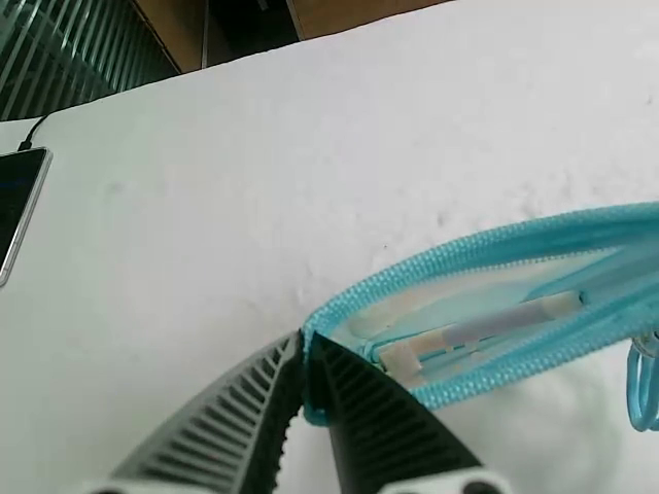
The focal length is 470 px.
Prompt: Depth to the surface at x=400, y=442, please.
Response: 4 inches.

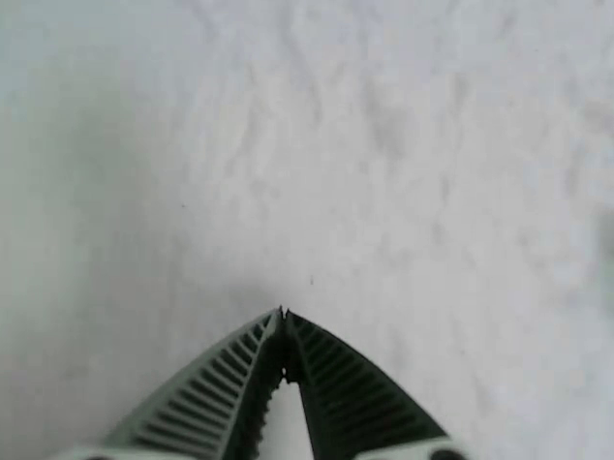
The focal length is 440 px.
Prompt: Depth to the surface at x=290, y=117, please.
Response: 7 inches.

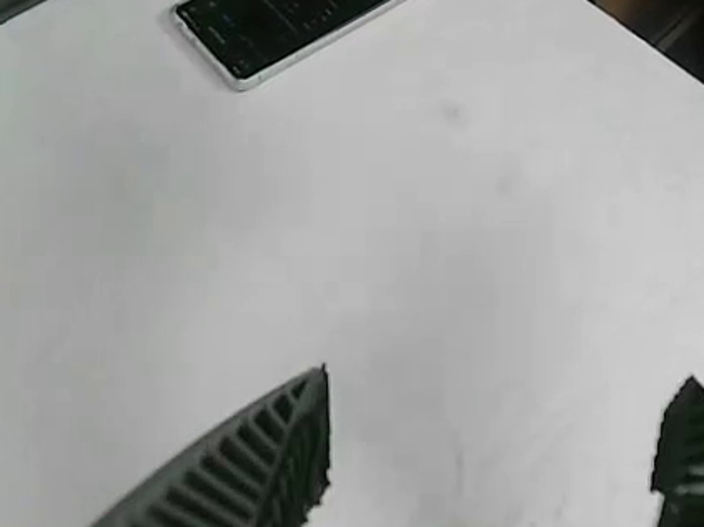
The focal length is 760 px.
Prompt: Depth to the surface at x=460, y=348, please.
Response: 15 inches.

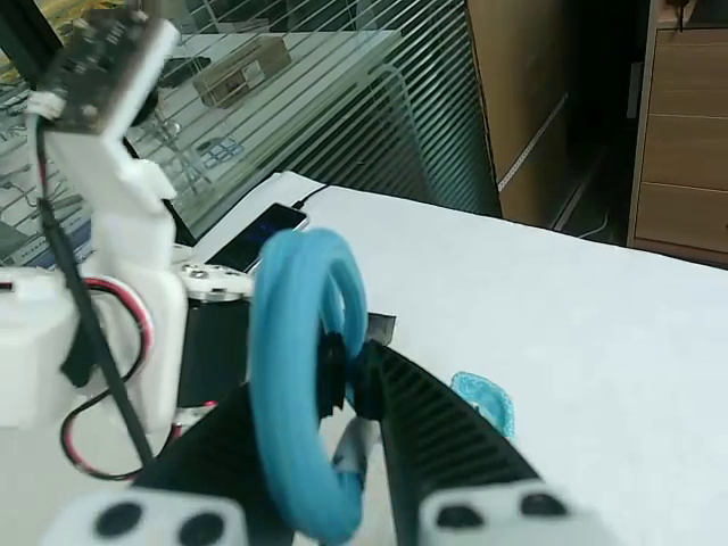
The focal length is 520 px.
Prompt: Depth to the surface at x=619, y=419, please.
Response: 16 inches.

